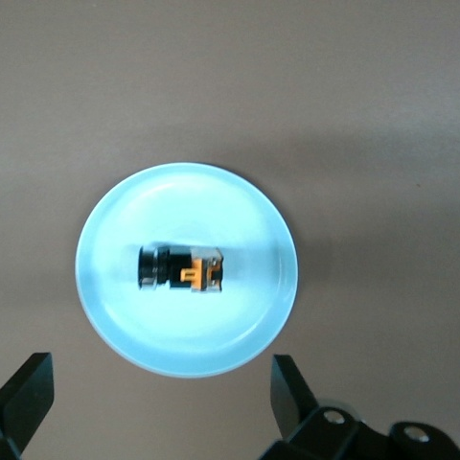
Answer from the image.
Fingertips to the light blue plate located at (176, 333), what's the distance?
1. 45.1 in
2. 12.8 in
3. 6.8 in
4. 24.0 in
3.
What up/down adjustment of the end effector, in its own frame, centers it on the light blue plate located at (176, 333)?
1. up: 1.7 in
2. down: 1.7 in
2.
